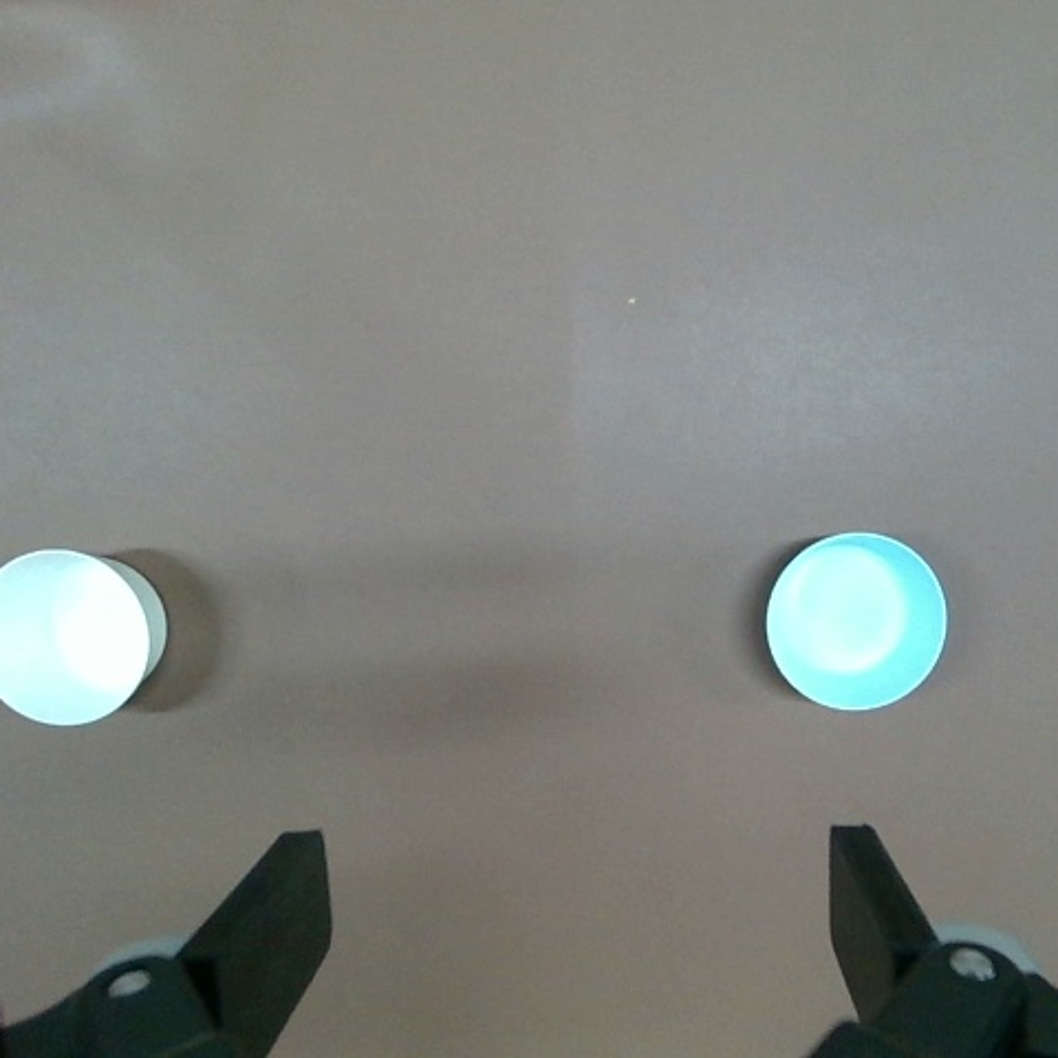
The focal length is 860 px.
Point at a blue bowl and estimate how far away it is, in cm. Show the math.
Pixel: (854, 620)
Edges: (765, 622), (948, 622)
Size in pixels = 948 - 765 = 183 px
True size: about 12.2 cm
Distance = focal length * true size / size in pixels = 860 * 12.2 / 183 = 57.3 cm
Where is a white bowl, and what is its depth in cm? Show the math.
Pixel: (60, 633)
Edges: (69, 552), (69, 726)
Size in pixels = 726 - 552 = 174 px
True size: about 11.6 cm
Distance = focal length * true size / size in pixels = 860 * 11.6 / 174 = 57.3 cm
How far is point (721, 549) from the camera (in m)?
0.60
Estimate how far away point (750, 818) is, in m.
0.62
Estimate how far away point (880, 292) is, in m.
0.58
